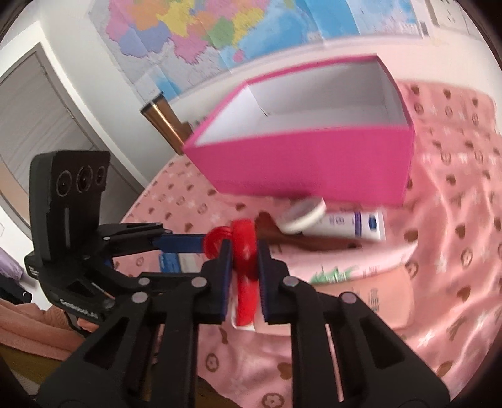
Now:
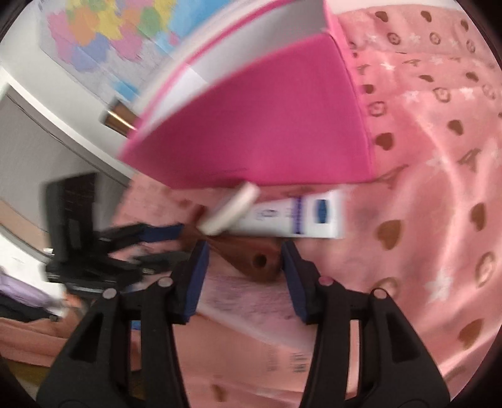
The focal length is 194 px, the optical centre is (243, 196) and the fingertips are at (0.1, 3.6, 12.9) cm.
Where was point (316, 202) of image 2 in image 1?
[369, 216]
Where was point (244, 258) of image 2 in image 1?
[324, 251]
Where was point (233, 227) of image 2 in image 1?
[309, 229]
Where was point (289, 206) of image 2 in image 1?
[352, 217]
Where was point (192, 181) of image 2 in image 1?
[251, 187]
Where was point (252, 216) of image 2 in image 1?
[326, 221]
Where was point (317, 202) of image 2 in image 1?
[369, 216]
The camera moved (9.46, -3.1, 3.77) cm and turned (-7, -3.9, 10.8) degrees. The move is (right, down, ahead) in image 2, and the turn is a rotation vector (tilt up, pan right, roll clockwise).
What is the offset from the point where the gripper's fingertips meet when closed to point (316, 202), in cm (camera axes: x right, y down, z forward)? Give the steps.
Match in image 1: (369, 216)
Lens distortion: too large to triangulate
Depth by eye ≈ 12.6 cm
Right of the camera ≈ 5.0 cm
Down from the camera ≈ 0.4 cm
Offset = (right, down, depth) - fingertips = (5.0, 0.4, 12.6) - (0.1, 3.6, 12.9) = (4.9, -3.2, -0.3) cm
Would closing now pinch that exact spot? no
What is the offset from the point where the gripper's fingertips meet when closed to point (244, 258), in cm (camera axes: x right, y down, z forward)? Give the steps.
Match in image 1: (324, 251)
Lens distortion: too large to triangulate
Depth by eye ≈ 12.0 cm
Right of the camera = (x - centre x) · depth / focal length = (244 - 243) · 12.0 / 194 = 0.1 cm
Down from the camera = (y - centre y) · depth / focal length = (258 - 196) · 12.0 / 194 = 3.8 cm
Offset = (right, down, depth) - fingertips = (0.1, 3.8, 12.0) - (0.1, 3.6, 12.9) = (0.0, 0.2, -0.9) cm
Would closing now pinch that exact spot? yes
